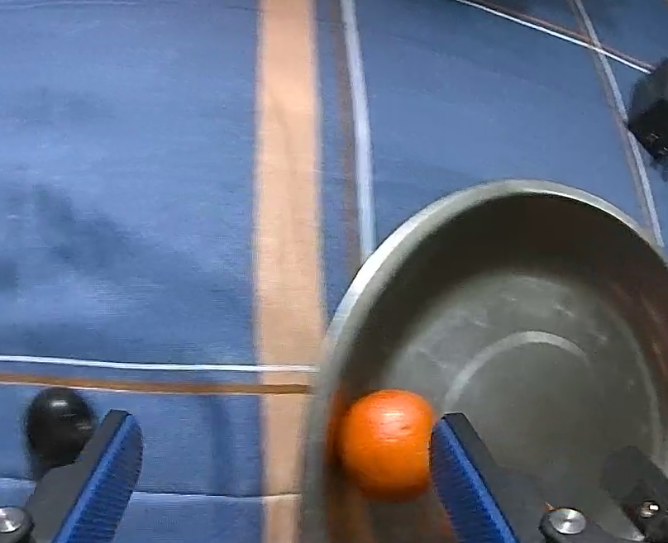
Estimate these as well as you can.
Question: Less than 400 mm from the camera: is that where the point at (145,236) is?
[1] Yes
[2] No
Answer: 1

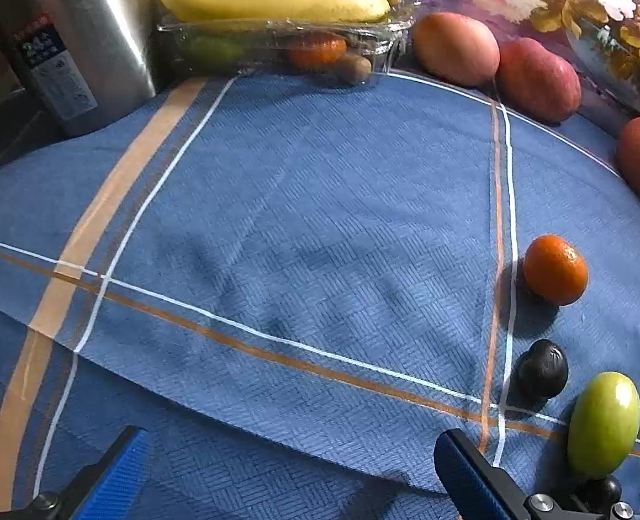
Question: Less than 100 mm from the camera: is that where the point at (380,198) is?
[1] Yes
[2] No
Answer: 2

